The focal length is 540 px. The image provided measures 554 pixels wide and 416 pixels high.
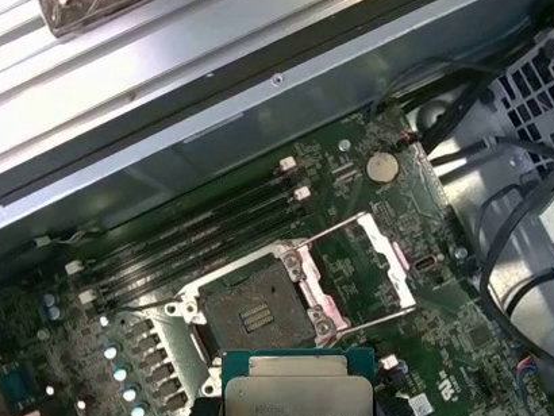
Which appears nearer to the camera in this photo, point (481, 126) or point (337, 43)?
point (337, 43)

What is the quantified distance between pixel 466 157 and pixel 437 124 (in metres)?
0.030

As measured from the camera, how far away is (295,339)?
33.4 cm

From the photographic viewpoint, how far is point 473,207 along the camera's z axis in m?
0.358

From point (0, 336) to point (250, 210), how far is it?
176 mm

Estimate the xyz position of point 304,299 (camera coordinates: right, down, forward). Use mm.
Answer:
(17, 57, 337)

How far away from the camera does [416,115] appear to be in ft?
1.206

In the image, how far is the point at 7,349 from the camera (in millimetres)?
328

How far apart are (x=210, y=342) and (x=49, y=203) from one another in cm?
16.9

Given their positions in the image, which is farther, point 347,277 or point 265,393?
point 347,277

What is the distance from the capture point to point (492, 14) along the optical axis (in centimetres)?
26.9

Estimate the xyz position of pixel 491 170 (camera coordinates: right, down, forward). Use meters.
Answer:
(0.143, -0.025, 0.361)

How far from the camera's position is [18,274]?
0.334m

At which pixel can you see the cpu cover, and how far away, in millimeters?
(373, 273), 341 millimeters

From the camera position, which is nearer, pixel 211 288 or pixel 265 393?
pixel 265 393

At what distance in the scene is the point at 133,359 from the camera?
0.336 m

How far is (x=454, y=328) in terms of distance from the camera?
338 mm

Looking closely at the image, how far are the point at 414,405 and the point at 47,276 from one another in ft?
0.809
